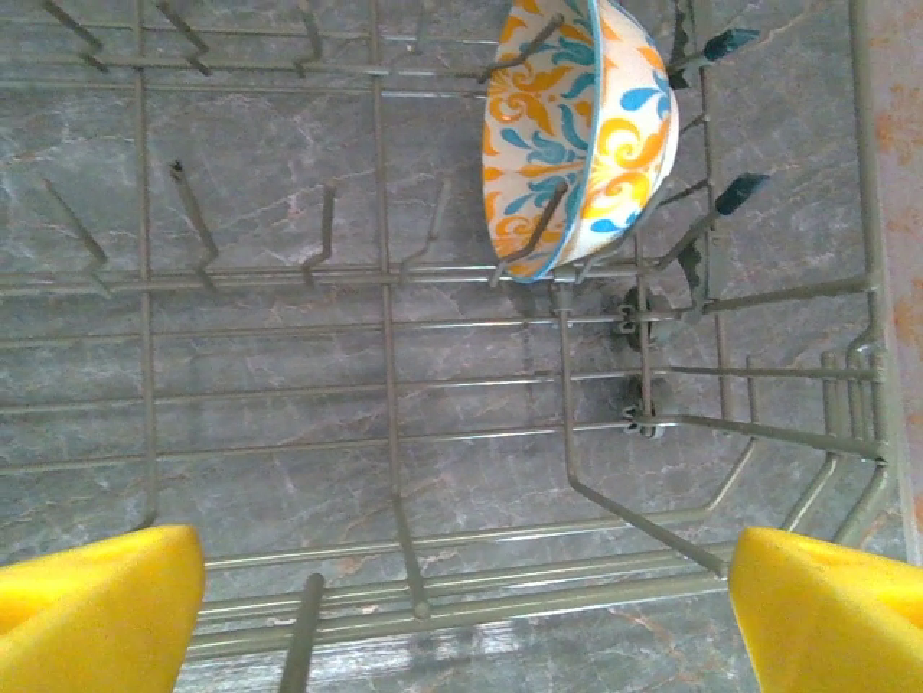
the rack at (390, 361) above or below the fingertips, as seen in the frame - above
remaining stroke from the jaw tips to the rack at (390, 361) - 0.200 m
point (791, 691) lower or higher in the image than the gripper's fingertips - lower
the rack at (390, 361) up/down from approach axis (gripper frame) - down by 0.070 m
